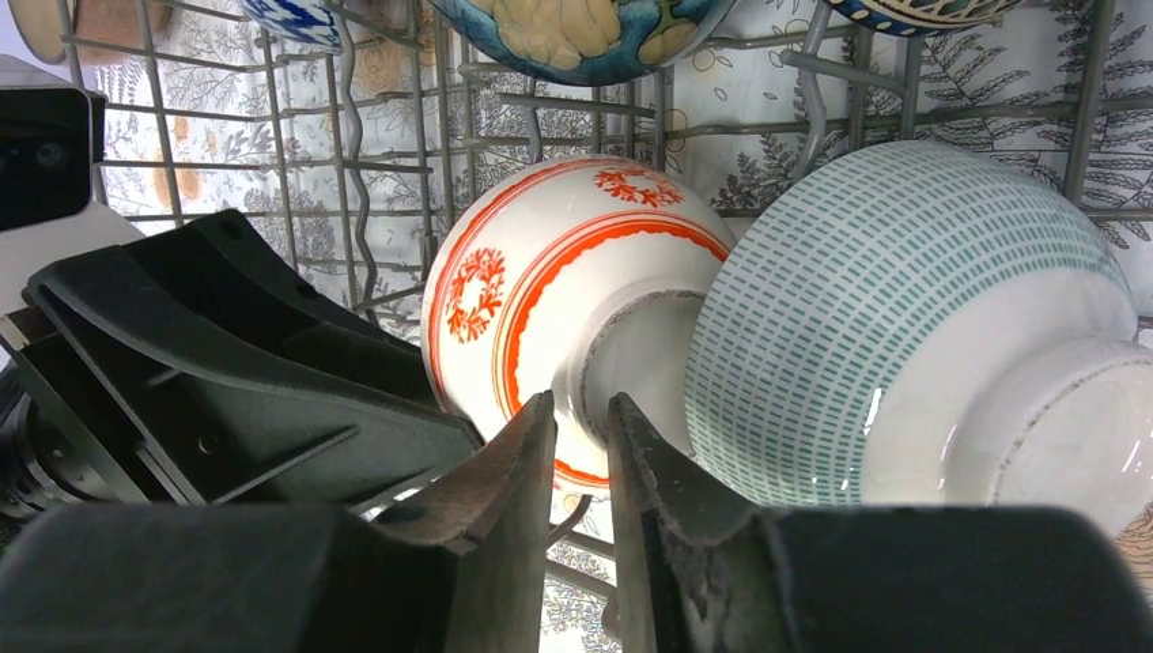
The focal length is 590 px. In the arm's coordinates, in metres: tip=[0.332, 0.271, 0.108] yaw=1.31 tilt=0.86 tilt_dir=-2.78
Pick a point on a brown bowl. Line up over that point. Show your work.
Brown bowl: at (106, 30)
Where the gripper would land: (587, 401)
Gap right in the picture ≈ -0.403 m
Gap up in the picture ≈ 0.166 m
Picture right, in the arm's axes = (cos(yaw), sin(yaw)) = (cos(1.31), sin(1.31)) = (0.258, 0.966)
Picture up, in the arm's axes = (-sin(yaw), cos(yaw)) = (-0.966, 0.258)
Move = gap right × picture right + gap up × picture up = -0.403 × (0.258, 0.966) + 0.166 × (-0.966, 0.258) = (-0.264, -0.346) m
Target = tip + move = (0.332, 0.271) + (-0.264, -0.346) = (0.068, -0.075) m
Distance to move = √((-0.264)² + (-0.346)²) = 0.435 m
Already lined up (within 0.02 m)? 0.435 ≥ 0.02, so no
